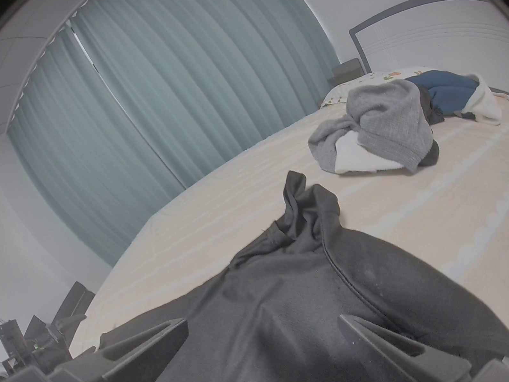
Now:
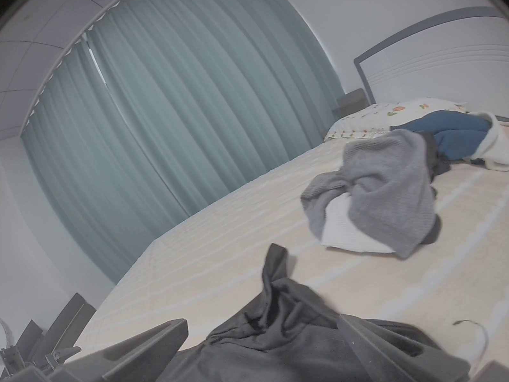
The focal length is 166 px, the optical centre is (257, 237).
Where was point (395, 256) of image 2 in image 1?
[403, 172]
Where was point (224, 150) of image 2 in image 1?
[219, 120]
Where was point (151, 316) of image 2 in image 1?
[161, 270]
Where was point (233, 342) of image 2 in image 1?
[261, 257]
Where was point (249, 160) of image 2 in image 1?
[245, 130]
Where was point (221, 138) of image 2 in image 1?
[215, 109]
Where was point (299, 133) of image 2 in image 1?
[295, 103]
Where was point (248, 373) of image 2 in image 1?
[284, 281]
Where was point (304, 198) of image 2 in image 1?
[311, 142]
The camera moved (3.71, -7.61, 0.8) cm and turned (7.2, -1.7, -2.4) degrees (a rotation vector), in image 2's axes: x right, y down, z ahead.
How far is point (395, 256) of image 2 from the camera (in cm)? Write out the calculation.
Match in image 1: (403, 172)
Lens distortion: too large to triangulate
Estimated depth ≈ 16.1 cm
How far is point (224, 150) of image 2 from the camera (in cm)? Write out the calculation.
Match in image 1: (219, 120)
Lens distortion: too large to triangulate
Estimated depth ≈ 121.2 cm
